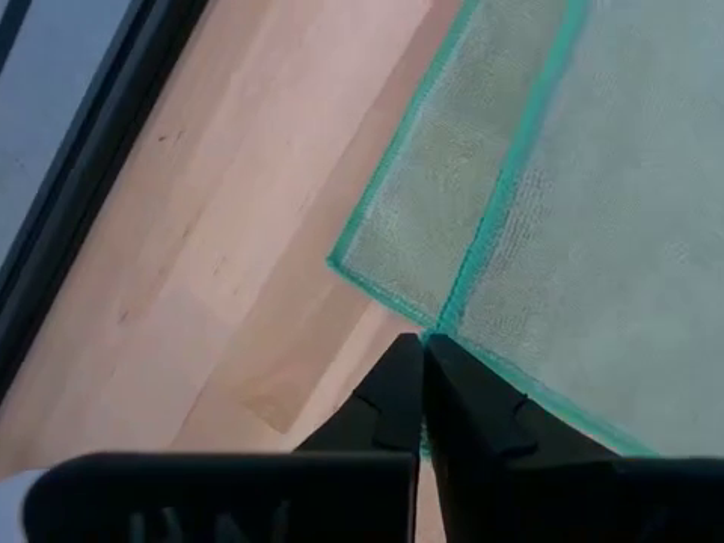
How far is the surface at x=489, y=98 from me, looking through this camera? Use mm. 201 mm
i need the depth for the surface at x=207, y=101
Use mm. 238 mm
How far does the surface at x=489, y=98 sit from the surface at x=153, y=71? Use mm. 160 mm
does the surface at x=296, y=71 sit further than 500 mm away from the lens Nope
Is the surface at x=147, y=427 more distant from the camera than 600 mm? Nope
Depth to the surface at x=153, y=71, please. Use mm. 238 mm
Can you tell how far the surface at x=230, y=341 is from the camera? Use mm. 237 mm
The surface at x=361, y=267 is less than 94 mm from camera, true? Nope
